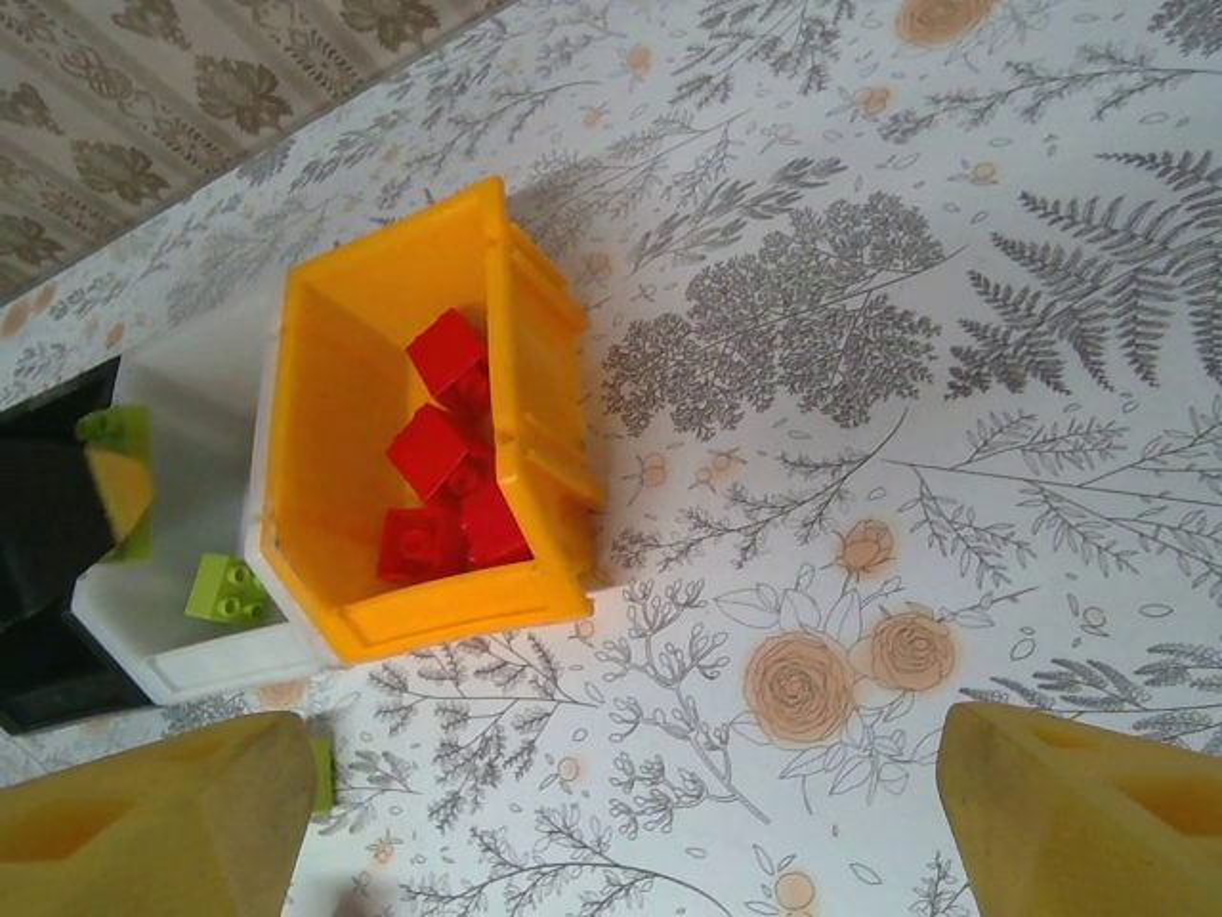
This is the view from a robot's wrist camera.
> Is the orange bin at pixel x=358, y=300 closest to the right or left edge of the photo?
Left.
> If the image were mistakenly rotated 180 degrees, which side of centre would the orange bin at pixel x=358, y=300 land on, left or right?
Right.
> Which side should I shove the green lego at pixel x=226, y=593 from, right or left, so it slides out of the frame across the more distant side edge?
Left.
